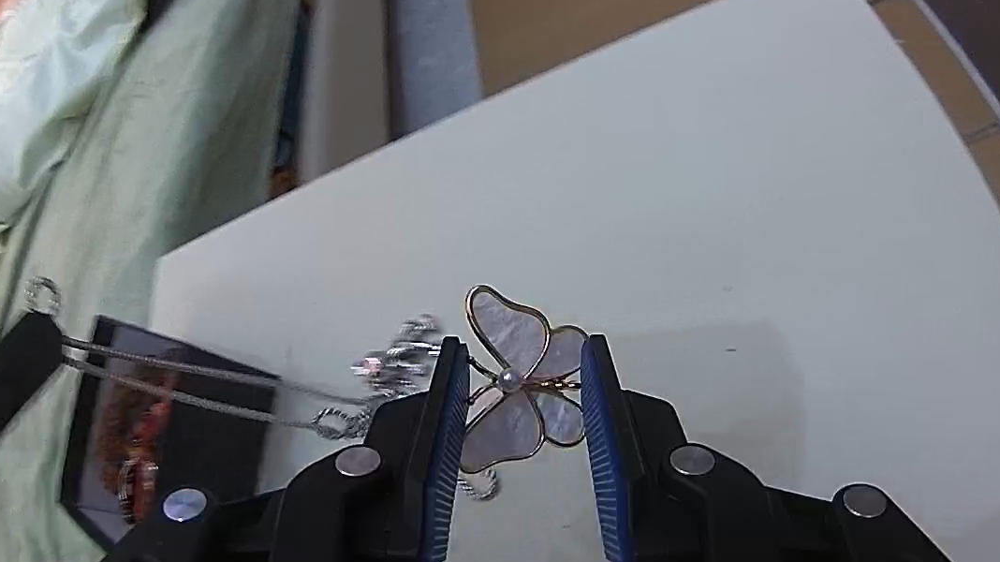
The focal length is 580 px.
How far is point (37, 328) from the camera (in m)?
0.11
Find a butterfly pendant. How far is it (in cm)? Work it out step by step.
Position in the image: (526, 409)
Endpoints: (522, 459), (527, 306)
Span in the image = √((527 - 522)² + (459 - 306)²) = 153 px
True span ≈ 3.6 cm
Distance = focal length · true span / span in the image = 580 · 3.6 / 153 = 13.6 cm
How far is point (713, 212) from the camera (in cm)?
20.5
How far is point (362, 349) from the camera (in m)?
0.25
